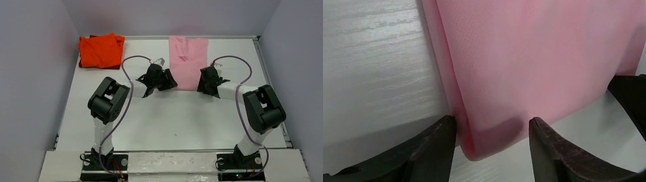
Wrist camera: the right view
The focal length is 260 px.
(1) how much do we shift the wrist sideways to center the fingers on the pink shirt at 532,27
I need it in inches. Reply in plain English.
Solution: Compared with the fingertips, the pink shirt at 532,27 sits off to the side by 1.1in right.
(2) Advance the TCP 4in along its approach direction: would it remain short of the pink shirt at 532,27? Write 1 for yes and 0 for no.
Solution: 0
